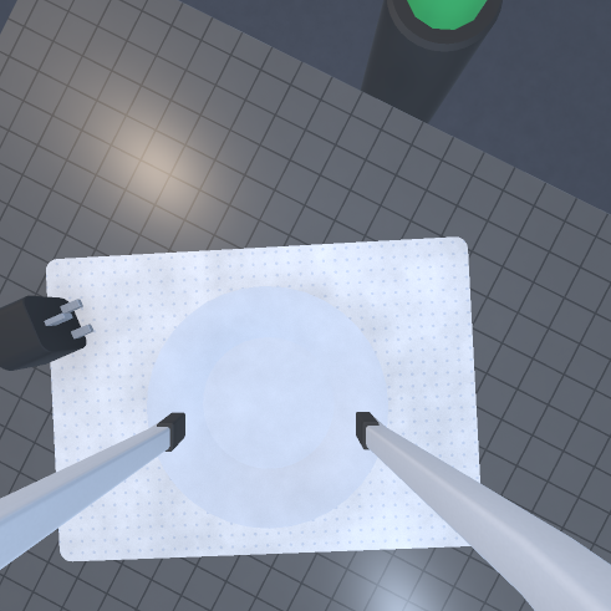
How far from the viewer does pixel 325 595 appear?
8.93 inches

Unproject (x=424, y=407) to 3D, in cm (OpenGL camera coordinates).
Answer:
(9.9, -8.5, -23.2)

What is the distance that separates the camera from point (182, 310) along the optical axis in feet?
0.76

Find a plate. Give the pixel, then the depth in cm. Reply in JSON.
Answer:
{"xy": [268, 406], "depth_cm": 22.7}

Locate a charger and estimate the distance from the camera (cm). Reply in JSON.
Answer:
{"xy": [34, 331], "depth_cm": 18.9}

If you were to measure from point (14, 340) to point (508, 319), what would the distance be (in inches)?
14.79

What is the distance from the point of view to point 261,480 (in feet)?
0.73

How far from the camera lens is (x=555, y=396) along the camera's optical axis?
9.22 inches

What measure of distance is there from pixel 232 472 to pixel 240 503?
0.94 inches

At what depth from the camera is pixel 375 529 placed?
22.9 cm

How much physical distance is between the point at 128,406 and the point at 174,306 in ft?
0.30

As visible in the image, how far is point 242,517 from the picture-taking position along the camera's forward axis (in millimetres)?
214

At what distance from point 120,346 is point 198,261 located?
0.10 meters

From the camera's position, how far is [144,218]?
0.771 feet

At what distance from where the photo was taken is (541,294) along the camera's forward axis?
0.776 feet

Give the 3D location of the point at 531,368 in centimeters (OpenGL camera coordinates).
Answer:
(18.8, -5.3, -23.5)
